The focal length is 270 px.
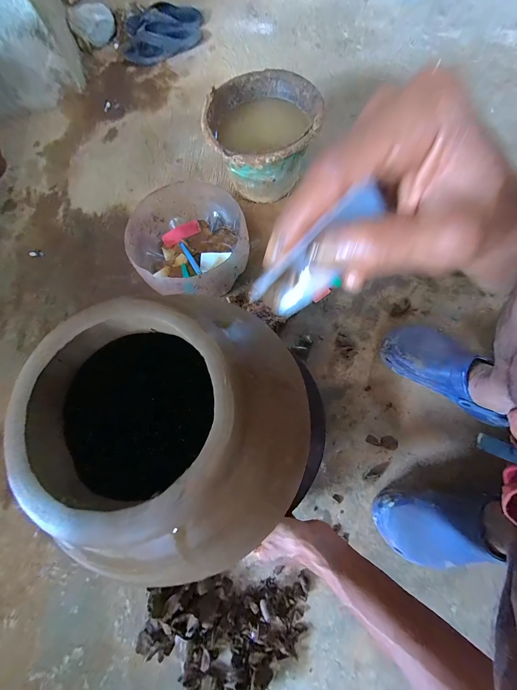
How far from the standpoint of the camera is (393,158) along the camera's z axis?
119 millimetres

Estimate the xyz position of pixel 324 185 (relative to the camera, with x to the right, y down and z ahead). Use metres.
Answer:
(0.030, -0.073, 0.125)

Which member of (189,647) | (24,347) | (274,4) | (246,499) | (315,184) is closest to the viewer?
(315,184)

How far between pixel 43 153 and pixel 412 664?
4.267 ft

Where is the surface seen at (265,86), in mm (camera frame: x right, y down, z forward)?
(16, -594, 627)

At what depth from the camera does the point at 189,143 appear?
79.2cm

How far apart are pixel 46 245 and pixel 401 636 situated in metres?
0.977

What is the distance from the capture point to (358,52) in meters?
0.826

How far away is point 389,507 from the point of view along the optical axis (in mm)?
448

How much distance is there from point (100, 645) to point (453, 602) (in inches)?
23.01

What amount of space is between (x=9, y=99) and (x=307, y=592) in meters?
1.416

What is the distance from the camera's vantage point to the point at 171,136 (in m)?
0.807

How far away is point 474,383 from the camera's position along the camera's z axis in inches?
18.07

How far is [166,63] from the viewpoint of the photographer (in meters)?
0.884

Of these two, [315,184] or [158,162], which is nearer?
[315,184]

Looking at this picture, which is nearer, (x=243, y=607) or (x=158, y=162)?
(x=243, y=607)

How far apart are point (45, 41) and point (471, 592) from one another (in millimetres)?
1583

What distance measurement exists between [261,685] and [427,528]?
34.2cm

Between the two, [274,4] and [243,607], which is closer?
[243,607]

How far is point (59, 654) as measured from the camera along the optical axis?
44.8 cm

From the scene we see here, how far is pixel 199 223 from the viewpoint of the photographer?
67.1cm

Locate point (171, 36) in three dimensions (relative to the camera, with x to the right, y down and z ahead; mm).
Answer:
(-285, -1002, 888)

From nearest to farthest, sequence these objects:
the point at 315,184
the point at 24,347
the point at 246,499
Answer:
the point at 315,184, the point at 246,499, the point at 24,347
